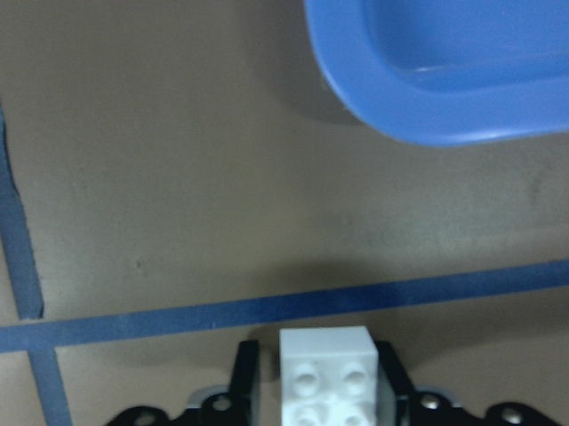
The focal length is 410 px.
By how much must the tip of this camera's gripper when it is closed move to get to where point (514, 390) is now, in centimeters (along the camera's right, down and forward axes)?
(7.7, 1.2, 0.2)

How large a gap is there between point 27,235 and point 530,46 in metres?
0.186

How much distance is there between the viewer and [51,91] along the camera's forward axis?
138mm

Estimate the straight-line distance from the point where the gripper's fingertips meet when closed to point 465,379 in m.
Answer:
0.058

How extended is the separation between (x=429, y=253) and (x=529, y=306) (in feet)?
0.147

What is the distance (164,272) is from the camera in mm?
150

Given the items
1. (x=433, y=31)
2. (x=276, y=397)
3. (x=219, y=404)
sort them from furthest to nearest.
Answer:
(x=276, y=397), (x=433, y=31), (x=219, y=404)

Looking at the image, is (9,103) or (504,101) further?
(9,103)

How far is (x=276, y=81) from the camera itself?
0.456 ft

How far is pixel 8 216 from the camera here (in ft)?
0.476

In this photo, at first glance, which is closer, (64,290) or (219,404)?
(219,404)

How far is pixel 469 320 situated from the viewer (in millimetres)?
156

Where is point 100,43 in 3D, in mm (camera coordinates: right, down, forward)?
(-61, -57, 136)

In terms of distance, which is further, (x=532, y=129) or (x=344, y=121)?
(x=344, y=121)

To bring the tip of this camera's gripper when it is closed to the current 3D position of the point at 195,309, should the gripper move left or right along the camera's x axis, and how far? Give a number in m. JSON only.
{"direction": "left", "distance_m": 0.046}

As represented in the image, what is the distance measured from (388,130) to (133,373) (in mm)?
127

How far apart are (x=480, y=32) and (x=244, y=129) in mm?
85

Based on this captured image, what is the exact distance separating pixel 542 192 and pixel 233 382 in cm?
12.6

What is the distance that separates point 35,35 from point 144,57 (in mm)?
36

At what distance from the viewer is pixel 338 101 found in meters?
0.141

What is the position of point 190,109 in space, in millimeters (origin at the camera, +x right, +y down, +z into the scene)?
(-33, -36, 140)

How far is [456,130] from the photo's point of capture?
11.2 cm

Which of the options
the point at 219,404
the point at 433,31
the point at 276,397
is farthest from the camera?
the point at 276,397

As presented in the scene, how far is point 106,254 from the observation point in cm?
14.8

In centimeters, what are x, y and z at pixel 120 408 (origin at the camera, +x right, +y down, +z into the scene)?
(-6.4, 7.5, 15.9)

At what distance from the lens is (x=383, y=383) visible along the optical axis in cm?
13.7
